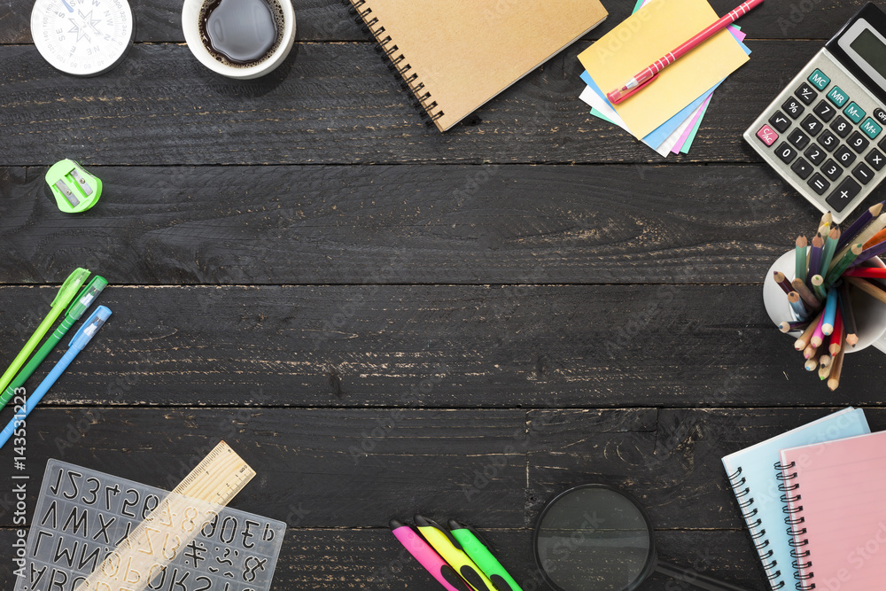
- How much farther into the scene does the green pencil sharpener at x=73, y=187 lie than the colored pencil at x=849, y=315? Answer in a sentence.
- Subtracting the depth of the colored pencil at x=849, y=315 from that of the green pencil sharpener at x=73, y=187 gives 0.079 m.
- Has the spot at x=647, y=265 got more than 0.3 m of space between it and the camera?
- yes
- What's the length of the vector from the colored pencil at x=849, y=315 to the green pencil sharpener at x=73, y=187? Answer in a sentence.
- The colored pencil at x=849, y=315 and the green pencil sharpener at x=73, y=187 sit about 0.535 m from each other.
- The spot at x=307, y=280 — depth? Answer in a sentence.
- Seen from the camera, the spot at x=307, y=280 lies at a depth of 0.539 m.
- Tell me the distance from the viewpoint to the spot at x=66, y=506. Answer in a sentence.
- From the viewpoint of this photo, the spot at x=66, y=506 is 0.531 m away.
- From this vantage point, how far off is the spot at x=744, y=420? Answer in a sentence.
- From the viewpoint of this photo, the spot at x=744, y=420 is 0.534 m away.
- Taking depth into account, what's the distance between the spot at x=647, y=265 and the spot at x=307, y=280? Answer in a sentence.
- The direct distance between the spot at x=647, y=265 and the spot at x=307, y=280 works out to 0.249 m.
